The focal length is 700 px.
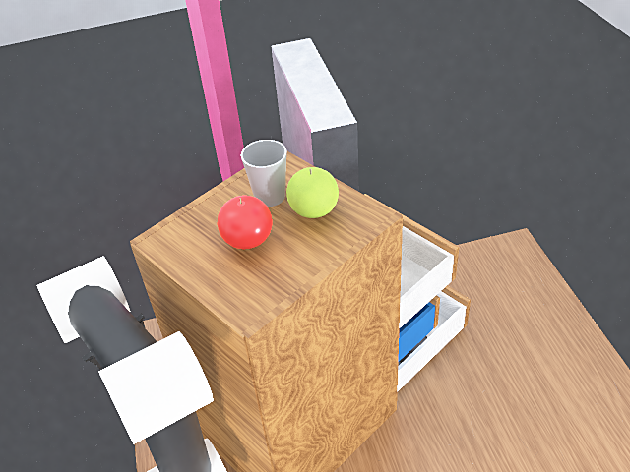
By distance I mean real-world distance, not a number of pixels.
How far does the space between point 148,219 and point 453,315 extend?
1.73 meters

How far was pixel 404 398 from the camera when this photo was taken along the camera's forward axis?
1.48 m

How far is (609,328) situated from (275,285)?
174.0 cm

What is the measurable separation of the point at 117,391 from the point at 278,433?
0.34 meters

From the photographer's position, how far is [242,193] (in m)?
1.14

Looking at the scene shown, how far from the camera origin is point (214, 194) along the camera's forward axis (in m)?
1.15

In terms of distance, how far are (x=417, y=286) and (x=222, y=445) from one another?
0.49 meters

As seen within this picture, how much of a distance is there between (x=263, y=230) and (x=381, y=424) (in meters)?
0.62

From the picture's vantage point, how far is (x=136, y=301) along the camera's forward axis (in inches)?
101.72

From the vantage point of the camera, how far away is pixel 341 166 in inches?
98.39

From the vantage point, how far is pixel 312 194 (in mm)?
1035

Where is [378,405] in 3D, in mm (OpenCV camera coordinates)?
(125, 334, 1374)

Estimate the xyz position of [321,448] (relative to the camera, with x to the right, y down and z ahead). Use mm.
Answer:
(11, 389, 1272)

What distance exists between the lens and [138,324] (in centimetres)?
102.0

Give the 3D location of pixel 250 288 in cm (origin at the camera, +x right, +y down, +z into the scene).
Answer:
(-9.2, 7.5, 99.0)

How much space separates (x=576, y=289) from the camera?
249.2cm

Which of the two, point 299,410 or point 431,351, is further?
point 431,351

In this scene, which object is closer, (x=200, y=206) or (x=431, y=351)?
(x=200, y=206)

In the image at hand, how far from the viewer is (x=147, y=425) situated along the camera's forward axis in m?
0.88

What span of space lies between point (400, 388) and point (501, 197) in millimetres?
1583
